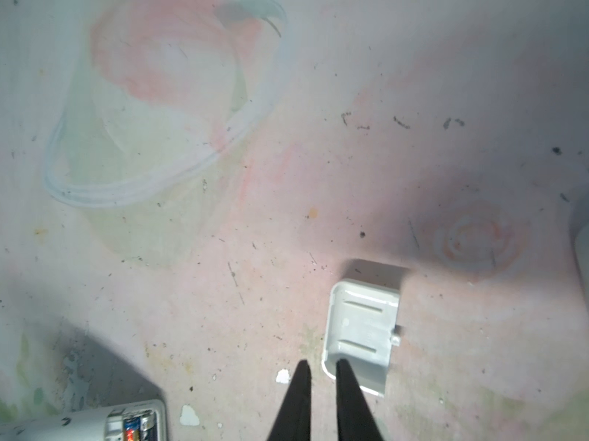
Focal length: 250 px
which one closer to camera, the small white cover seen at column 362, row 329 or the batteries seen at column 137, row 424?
small white cover
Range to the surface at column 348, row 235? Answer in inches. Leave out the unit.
5.7
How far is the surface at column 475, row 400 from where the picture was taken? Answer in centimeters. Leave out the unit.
11.8
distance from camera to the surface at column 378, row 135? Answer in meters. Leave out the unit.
0.135
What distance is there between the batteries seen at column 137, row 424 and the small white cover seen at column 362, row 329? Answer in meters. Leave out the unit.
0.205
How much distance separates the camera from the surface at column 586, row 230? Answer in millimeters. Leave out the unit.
93
